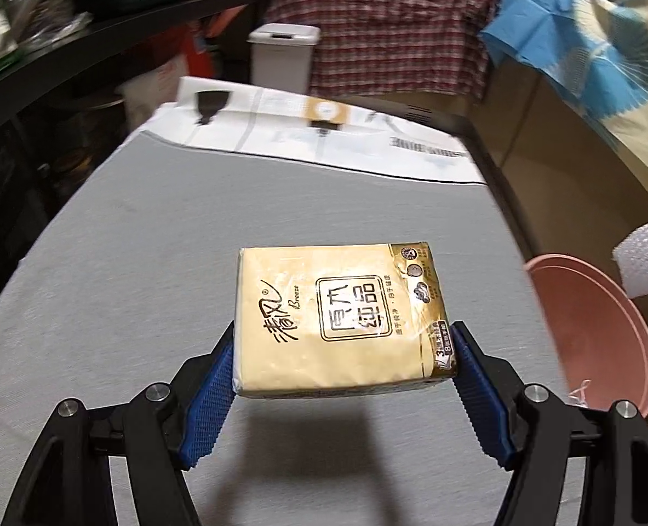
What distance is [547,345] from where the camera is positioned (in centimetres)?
22.2

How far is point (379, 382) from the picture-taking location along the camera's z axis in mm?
96

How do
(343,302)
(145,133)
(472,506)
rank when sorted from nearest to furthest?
(343,302) → (472,506) → (145,133)

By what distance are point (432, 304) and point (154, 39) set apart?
0.77 m

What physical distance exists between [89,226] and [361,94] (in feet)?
3.56

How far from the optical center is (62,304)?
0.663ft

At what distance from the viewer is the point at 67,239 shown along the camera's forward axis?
0.23 meters

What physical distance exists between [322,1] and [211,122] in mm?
817

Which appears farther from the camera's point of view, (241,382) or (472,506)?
(472,506)

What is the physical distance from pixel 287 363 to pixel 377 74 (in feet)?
3.88

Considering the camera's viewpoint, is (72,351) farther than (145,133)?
No

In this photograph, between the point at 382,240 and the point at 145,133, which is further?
the point at 145,133

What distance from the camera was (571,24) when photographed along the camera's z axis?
421mm

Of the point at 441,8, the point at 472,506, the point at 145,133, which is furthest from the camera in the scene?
the point at 441,8

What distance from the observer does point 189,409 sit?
2.93 inches

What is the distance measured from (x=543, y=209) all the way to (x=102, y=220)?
839 mm

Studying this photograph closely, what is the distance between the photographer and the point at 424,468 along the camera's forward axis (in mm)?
169

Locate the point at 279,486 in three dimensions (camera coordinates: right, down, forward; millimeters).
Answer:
(-27, 125, 157)

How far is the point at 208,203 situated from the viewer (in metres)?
0.30

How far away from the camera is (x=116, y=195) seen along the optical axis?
0.28 meters

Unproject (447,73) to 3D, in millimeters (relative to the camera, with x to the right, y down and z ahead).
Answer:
(419, -650, 970)

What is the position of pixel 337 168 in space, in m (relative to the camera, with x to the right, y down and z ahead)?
(0.014, -0.107, 0.372)

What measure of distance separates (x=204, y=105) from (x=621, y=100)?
2.150 feet
